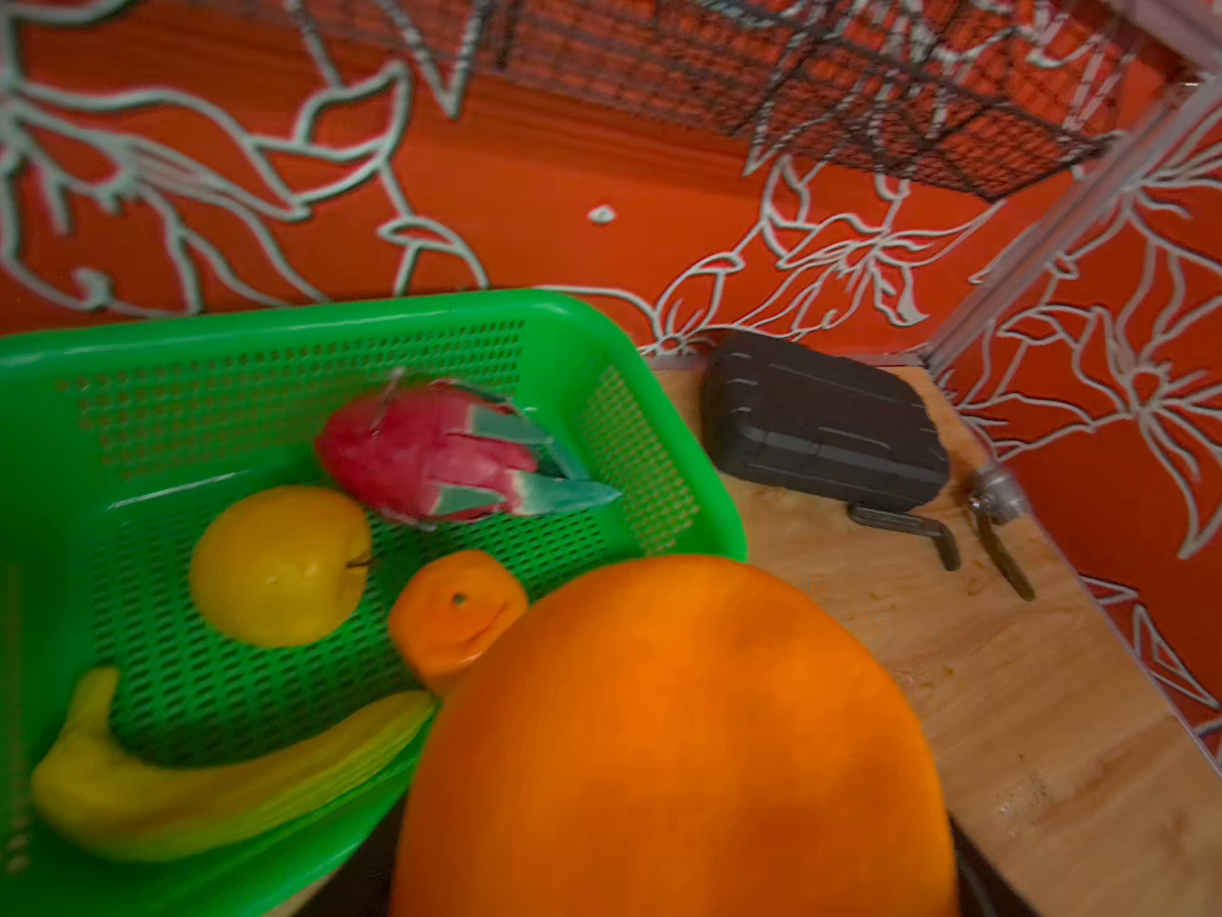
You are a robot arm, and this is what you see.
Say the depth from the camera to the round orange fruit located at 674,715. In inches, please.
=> Around 2.6 inches.
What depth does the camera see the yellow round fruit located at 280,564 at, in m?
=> Looks like 0.252 metres.
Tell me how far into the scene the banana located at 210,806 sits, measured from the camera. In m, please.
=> About 0.219 metres from the camera.
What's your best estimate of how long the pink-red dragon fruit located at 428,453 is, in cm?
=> I make the pink-red dragon fruit located at 428,453 about 18.8 centimetres.
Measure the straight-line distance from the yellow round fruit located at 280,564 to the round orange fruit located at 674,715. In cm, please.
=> About 26.7 centimetres.
